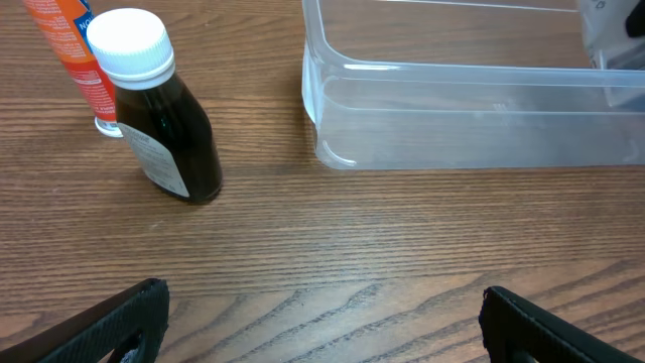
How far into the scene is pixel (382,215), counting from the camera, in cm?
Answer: 22.4 centimetres
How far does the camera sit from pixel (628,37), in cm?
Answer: 22.6 centimetres
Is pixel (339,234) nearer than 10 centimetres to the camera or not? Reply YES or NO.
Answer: NO
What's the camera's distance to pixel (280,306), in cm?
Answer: 18.4 centimetres
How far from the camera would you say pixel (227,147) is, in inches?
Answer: 9.5 inches
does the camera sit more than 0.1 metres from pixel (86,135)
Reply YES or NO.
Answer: YES
